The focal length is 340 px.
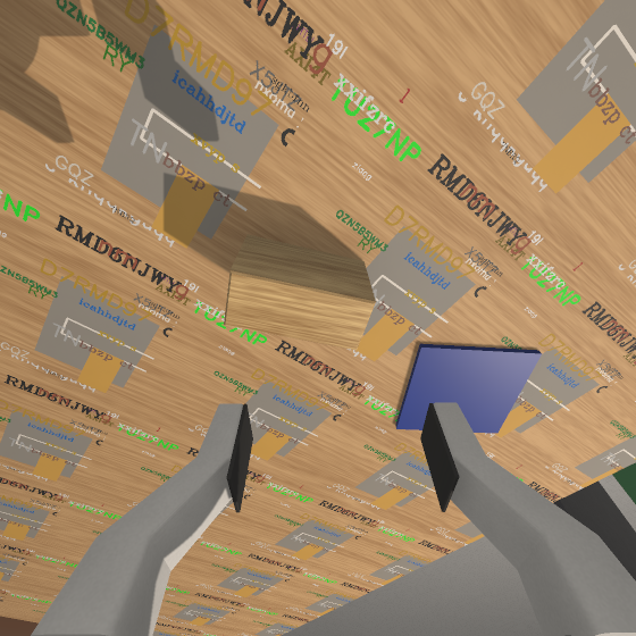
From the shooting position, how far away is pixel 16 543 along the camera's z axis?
45.9 cm

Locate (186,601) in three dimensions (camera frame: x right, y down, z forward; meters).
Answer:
(-0.220, 0.476, 0.575)

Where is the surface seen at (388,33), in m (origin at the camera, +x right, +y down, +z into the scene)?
(0.035, -0.142, 0.171)

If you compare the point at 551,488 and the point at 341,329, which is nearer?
the point at 341,329

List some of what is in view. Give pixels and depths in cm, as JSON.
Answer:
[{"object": "tile", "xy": [466, 383], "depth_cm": 29.6}, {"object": "block", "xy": [299, 293], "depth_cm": 18.7}]

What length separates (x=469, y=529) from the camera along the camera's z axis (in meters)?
0.448

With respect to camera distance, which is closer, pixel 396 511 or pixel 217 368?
pixel 217 368

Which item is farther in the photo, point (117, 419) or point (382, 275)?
point (117, 419)

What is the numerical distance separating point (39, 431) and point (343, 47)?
410 mm

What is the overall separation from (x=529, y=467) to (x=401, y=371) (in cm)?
21.2

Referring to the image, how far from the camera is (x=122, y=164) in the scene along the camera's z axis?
203 mm

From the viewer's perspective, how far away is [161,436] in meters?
0.340

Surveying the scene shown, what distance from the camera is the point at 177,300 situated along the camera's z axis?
0.834 ft

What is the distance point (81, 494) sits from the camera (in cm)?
39.6

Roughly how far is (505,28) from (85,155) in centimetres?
23.6

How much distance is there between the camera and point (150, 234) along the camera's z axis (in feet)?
0.743

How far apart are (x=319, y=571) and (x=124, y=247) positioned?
1.747 feet

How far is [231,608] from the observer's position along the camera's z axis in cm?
59.4
